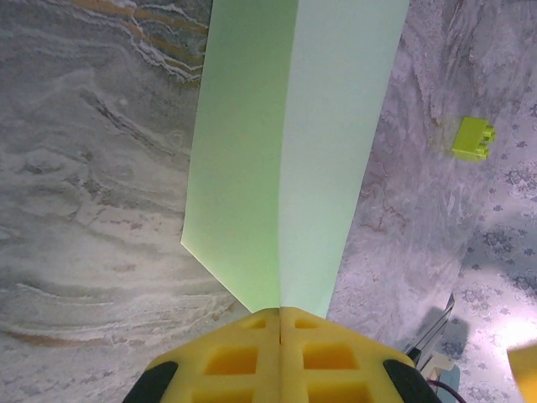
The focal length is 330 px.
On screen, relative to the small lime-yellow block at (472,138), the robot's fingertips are lower.
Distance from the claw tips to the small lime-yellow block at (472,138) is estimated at 274 mm.
